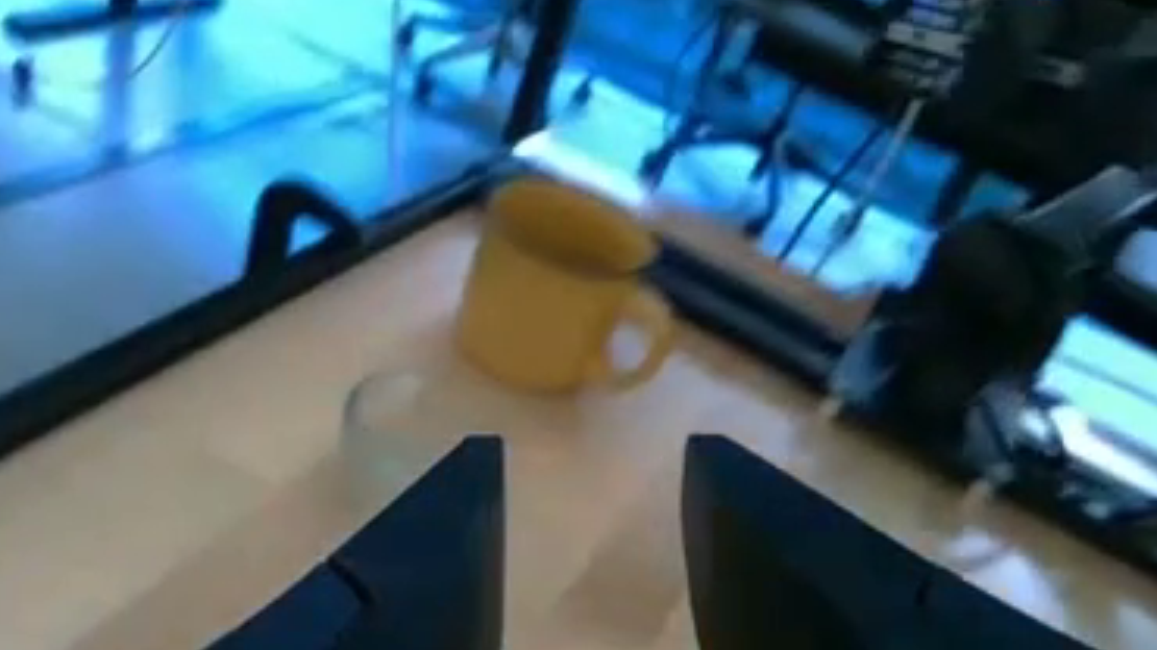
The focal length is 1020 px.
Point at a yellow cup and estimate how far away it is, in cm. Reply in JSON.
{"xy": [558, 292], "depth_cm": 57.9}
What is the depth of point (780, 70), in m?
1.030
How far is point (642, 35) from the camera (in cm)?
351.4
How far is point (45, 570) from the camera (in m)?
0.428
